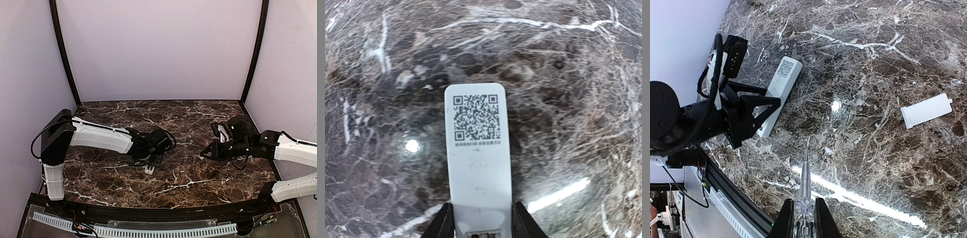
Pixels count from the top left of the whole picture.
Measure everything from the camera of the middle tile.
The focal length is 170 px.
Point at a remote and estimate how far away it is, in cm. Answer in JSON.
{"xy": [478, 163], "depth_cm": 9.2}
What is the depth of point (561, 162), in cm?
11.0
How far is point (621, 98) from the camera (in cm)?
11.1
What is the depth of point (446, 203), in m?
0.087
